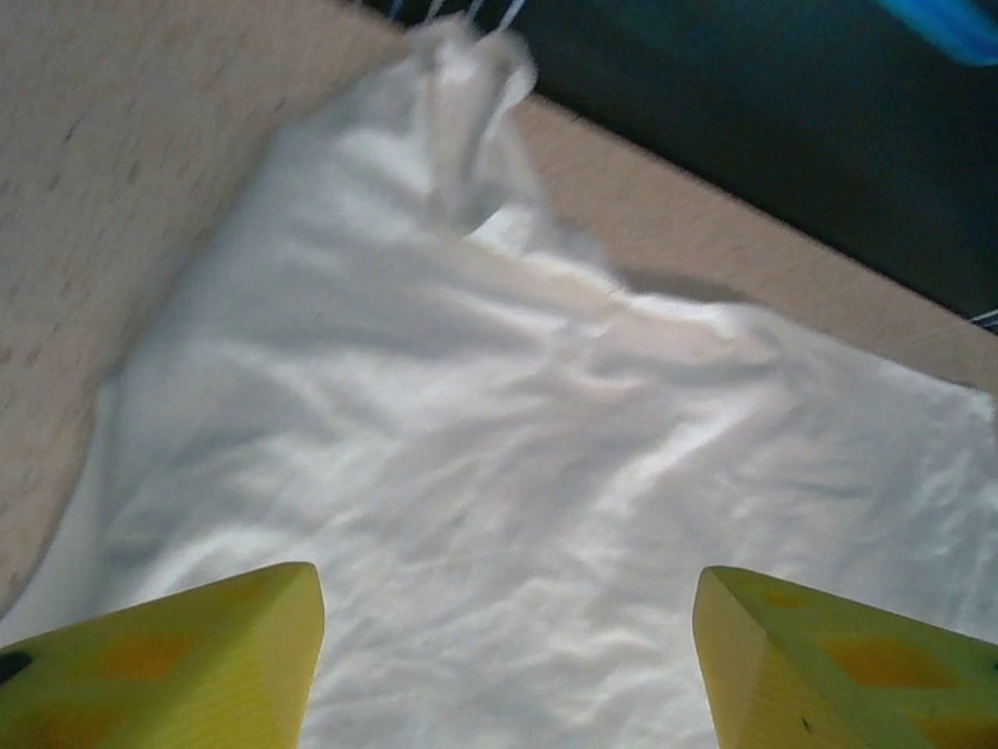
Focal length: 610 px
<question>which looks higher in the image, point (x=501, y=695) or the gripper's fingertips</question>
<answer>The gripper's fingertips are higher in the image.</answer>
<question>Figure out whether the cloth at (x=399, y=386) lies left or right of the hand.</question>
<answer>Looks like left.</answer>
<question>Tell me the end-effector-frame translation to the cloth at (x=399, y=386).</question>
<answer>It's 1.9 inches left, 2.2 inches down and 6.7 inches forward.</answer>
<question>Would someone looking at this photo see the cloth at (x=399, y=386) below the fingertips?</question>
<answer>No.</answer>
